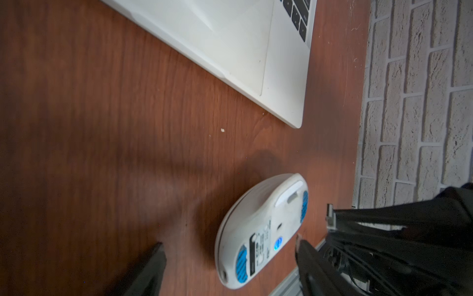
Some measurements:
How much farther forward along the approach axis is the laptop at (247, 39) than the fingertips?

8.6 centimetres

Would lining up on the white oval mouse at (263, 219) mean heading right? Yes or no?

Yes

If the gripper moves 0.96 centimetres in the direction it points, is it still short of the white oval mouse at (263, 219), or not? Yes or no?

Yes

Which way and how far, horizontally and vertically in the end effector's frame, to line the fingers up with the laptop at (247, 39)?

Right 1.1 centimetres; up 10.3 centimetres

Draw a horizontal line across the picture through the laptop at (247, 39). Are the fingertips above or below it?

Below

